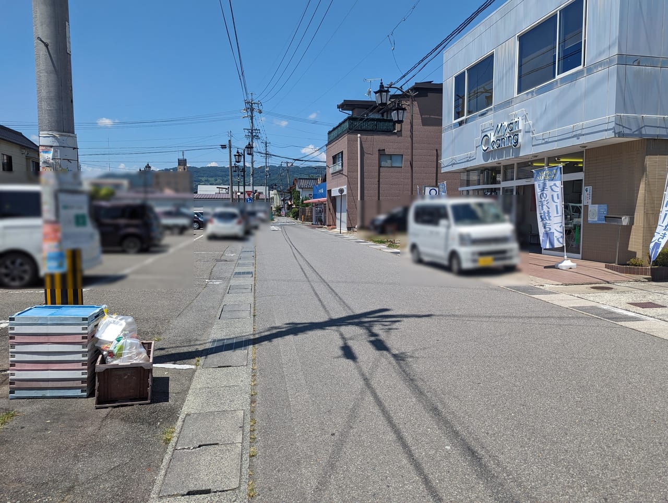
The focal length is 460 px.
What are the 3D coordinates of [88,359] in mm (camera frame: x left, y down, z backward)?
(6655, 2941, -12484)

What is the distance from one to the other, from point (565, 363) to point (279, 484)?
9.11m

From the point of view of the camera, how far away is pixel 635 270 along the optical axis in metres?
20.8

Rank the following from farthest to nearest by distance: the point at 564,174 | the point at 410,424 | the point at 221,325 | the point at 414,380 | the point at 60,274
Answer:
the point at 564,174, the point at 221,325, the point at 414,380, the point at 410,424, the point at 60,274

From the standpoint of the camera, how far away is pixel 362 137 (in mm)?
8898

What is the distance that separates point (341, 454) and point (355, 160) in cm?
4908

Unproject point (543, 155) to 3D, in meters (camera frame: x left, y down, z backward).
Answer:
(-5.33, -2.45, -11.69)

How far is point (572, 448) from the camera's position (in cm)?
961

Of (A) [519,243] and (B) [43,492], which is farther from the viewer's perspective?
(B) [43,492]

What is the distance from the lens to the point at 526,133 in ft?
33.2

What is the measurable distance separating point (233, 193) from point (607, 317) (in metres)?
17.1

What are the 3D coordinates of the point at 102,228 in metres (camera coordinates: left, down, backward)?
(0.72, -0.07, -1.43)

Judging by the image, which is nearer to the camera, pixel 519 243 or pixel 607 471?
pixel 519 243

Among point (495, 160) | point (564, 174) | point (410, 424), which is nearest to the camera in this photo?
point (495, 160)

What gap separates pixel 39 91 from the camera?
12.3ft

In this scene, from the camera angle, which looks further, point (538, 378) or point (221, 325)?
point (221, 325)

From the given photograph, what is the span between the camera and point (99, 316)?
13008 mm

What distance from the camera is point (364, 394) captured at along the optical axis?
1237 centimetres

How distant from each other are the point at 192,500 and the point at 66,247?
351 inches

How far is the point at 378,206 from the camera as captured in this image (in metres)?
1.75

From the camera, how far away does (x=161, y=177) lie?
1.50 meters

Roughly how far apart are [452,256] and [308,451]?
9.58 meters

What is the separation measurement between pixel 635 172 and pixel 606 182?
1599mm
